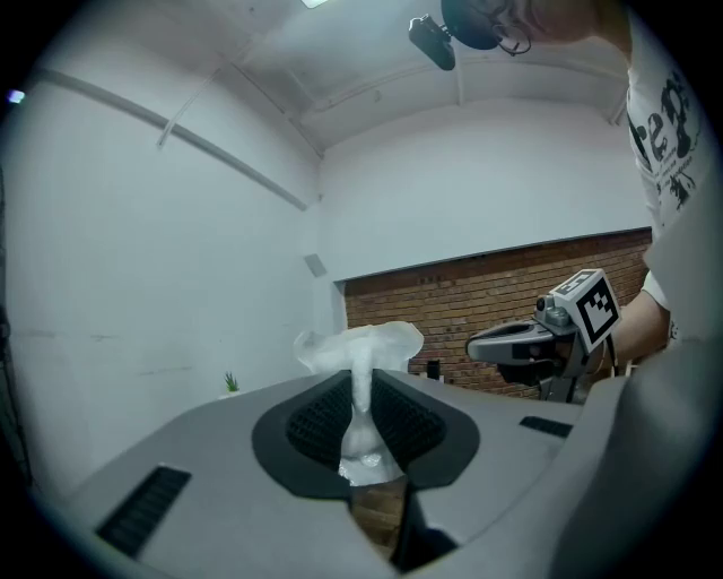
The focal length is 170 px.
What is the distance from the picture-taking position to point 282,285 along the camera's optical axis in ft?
4.442

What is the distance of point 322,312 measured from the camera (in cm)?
168.2

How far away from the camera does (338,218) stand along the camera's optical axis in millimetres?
1782

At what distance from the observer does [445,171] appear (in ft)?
4.514

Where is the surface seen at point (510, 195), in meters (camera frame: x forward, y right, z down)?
(1.127, 1.325, -0.841)

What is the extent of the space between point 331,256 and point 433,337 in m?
1.283

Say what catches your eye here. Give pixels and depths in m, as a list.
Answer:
- tissue (359, 354): 0.116 m

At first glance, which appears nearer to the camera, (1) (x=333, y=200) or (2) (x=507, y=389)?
(2) (x=507, y=389)

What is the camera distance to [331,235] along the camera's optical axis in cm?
178.9

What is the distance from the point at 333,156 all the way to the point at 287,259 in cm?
163.5

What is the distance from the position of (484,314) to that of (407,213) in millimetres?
1148

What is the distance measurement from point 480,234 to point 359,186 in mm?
1324

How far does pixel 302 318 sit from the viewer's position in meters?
1.500

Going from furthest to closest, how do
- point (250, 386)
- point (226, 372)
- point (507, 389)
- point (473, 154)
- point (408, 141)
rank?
point (408, 141) > point (473, 154) > point (507, 389) > point (250, 386) > point (226, 372)

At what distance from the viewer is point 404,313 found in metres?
1.580

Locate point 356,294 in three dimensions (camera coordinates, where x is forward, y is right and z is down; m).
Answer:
(1.806, -0.057, 0.060)

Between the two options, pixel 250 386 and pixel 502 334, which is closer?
pixel 502 334

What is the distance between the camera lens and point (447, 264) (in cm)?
146.4
